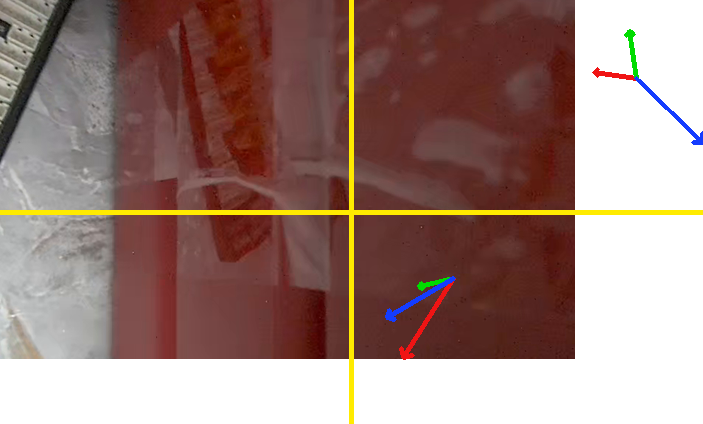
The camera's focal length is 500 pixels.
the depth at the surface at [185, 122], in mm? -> Depth: 144 mm.
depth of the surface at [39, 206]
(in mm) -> Depth: 207 mm.
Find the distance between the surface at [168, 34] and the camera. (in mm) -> I'd say 161 mm.
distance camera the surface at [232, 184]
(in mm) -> The camera is 120 mm from the surface at [232, 184].
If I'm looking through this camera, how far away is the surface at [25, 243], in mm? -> Maybe 204 mm.
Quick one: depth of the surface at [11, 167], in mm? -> It's 204 mm away.
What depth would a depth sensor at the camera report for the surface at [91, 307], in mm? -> 215 mm, roughly.
